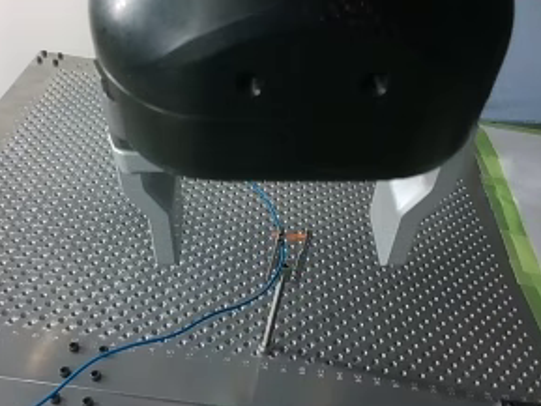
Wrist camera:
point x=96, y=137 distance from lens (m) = 0.882
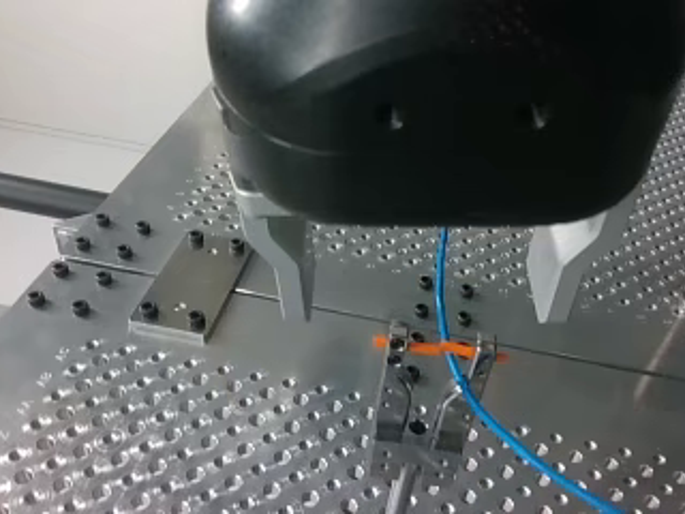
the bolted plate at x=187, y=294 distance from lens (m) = 0.434
